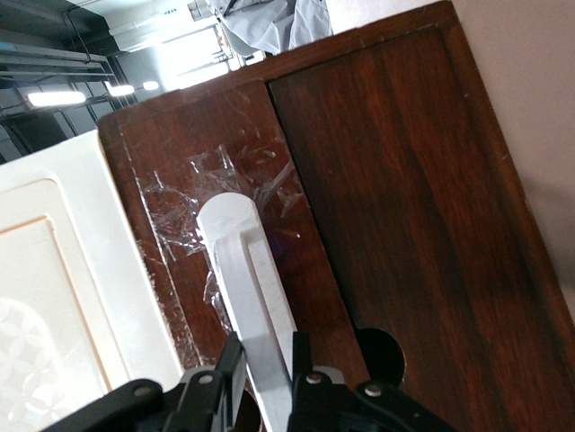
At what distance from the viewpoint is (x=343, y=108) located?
0.191m

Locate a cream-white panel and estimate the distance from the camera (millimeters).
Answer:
[62,287], 189 millimeters

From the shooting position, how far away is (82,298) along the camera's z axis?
189 mm

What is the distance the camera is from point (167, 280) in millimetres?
190

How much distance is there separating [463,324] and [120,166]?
0.210m

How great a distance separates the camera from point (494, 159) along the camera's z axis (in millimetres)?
197

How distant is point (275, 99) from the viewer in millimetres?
190

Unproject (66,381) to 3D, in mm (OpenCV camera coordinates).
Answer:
(-123, 88, 191)

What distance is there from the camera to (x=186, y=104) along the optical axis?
0.617 feet

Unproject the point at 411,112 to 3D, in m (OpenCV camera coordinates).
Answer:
(0.067, -0.060, 0.193)

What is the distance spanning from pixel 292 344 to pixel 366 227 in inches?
3.09

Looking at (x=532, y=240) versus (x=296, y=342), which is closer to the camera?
(x=296, y=342)

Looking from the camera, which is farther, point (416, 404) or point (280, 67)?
point (280, 67)

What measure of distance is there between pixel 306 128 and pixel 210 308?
0.111 m

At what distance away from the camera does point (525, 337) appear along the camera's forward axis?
0.200 meters

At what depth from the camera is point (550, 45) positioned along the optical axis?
0.511 ft

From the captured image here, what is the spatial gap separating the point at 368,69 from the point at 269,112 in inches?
2.37

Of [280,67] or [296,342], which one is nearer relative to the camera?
[296,342]
